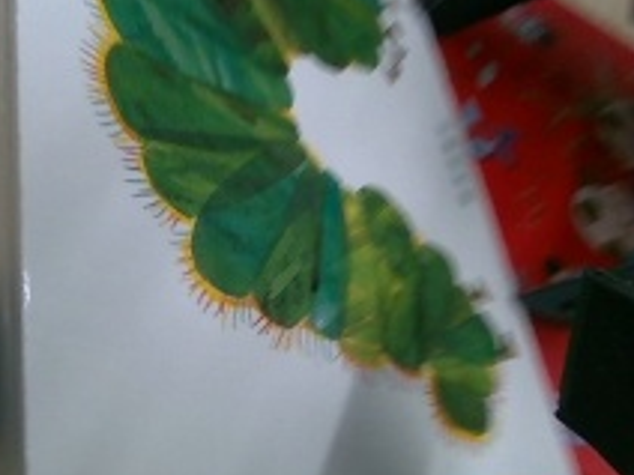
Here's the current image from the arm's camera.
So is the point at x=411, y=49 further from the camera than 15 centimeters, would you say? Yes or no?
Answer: Yes
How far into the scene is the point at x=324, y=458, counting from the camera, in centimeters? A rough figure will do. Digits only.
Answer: 11
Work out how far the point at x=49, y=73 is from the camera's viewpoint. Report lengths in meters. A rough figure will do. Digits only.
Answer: 0.09
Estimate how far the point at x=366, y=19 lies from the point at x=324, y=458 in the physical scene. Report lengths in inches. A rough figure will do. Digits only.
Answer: 5
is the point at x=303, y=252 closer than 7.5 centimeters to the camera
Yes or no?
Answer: No
